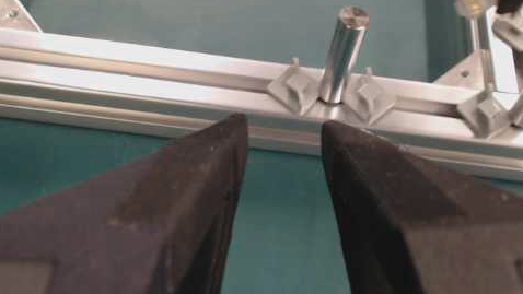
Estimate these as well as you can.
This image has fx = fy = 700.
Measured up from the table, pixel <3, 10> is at 2.1 centimetres.
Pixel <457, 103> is 2.7 centimetres above the table.
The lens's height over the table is 28.1 centimetres.
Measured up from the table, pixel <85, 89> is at 2.7 centimetres.
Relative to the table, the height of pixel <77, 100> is 1.8 centimetres.
